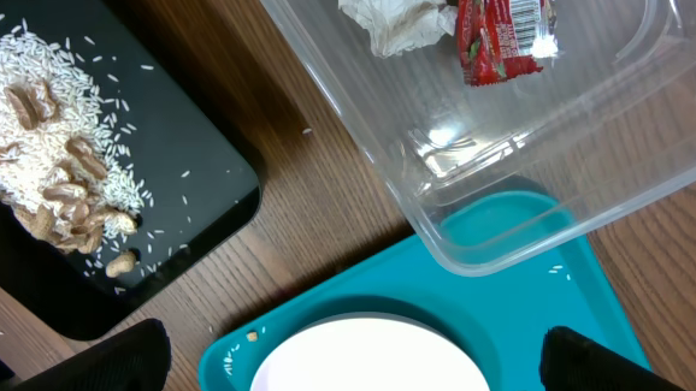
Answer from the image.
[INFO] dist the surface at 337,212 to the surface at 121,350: 196 mm.
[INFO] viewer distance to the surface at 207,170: 261 mm.
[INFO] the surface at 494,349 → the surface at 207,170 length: 247 mm.
